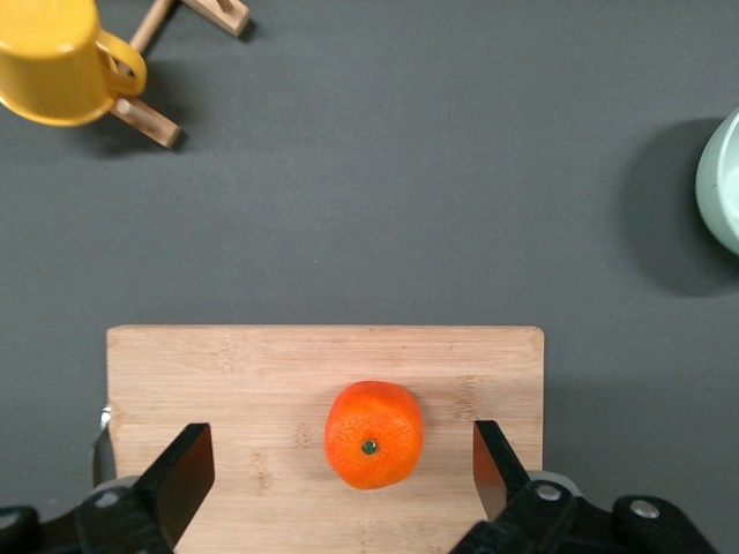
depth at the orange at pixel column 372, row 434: 28.1cm
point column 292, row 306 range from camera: 34.9cm
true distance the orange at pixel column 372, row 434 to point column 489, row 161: 21.7cm
